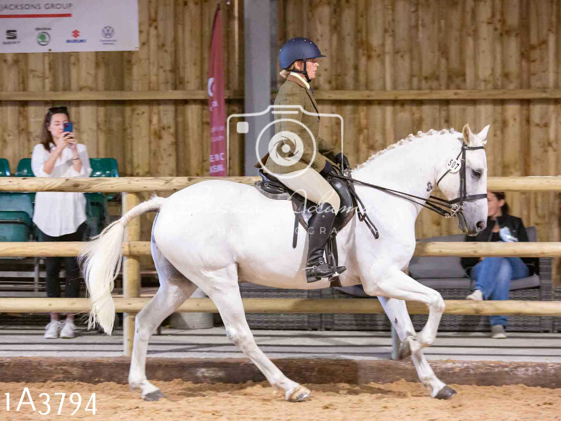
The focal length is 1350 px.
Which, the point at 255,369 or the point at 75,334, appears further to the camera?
the point at 75,334

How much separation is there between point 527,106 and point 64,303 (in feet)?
34.6

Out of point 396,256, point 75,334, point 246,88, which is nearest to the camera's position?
point 396,256

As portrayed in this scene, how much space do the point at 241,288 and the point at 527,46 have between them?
7838 mm

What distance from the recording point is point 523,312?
9.34m

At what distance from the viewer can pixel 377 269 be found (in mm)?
8446

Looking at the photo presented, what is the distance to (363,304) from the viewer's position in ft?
31.2

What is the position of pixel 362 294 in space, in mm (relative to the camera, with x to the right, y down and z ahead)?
(788, 807, 13017)

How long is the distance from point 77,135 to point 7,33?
5.62ft

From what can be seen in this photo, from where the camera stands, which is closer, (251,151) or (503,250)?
(503,250)

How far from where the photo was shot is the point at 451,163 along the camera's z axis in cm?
857

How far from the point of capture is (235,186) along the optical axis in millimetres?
8953

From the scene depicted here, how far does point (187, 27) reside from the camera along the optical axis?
62.7 feet

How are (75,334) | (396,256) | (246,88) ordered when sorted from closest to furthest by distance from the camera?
1. (396,256)
2. (75,334)
3. (246,88)

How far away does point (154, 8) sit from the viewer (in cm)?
1912

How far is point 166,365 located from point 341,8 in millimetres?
10181

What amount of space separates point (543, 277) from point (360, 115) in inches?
260

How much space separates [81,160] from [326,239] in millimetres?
4576

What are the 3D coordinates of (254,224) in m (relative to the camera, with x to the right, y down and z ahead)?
(-0.16, 0.09, 8.53)

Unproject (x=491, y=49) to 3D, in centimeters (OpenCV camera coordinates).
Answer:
(293, -223, 1882)

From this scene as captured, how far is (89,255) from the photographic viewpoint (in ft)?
29.1

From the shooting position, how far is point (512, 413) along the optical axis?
8.03 meters

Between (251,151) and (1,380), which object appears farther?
(251,151)
